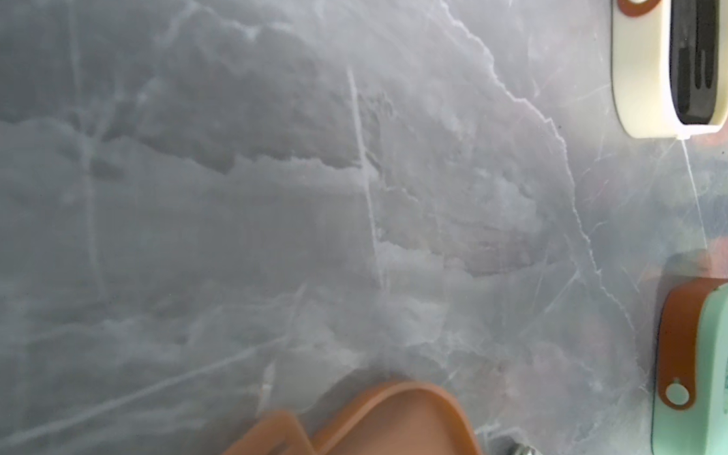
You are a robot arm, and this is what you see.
[request] How much distance lies between point <55, 439> and the mint case near <706, 378>, point to point? Use a full sentence.
[reply] The vector from point <55, 439> to the mint case near <706, 378> has a length of 28.6 cm.
[request] Quick one: depth of the mint case near <706, 378>? Use a full sentence.
[reply] The mint case near <706, 378> sits 22.1 cm from the camera.
[request] Determine the distance from point <302, 430> to point <414, 227>. Use a full sentence.
[reply] The direct distance between point <302, 430> and point <414, 227> works out to 5.7 cm.
[request] Which is farther from the spot the photo was taken from, point <55, 439> or point <302, 430>? Use a full sentence.
[reply] Of point <55, 439> and point <302, 430>, the more distant from the viewpoint is point <302, 430>.
